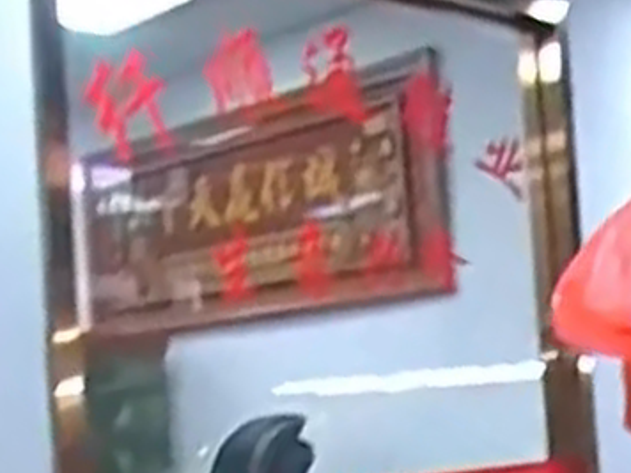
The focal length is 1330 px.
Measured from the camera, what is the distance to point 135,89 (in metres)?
2.760

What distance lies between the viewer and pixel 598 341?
59.7cm

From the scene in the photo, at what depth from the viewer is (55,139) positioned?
8.342ft

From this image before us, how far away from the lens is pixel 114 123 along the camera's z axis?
106.86 inches

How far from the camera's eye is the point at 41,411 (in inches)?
104.64

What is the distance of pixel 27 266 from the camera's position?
279.2 cm
